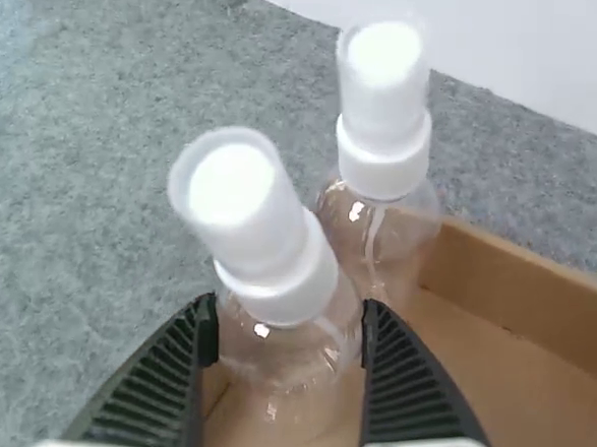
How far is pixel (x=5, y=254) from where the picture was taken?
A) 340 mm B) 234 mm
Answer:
B
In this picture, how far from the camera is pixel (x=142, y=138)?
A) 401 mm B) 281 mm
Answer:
B
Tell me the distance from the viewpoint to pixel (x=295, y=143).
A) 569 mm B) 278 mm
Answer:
B
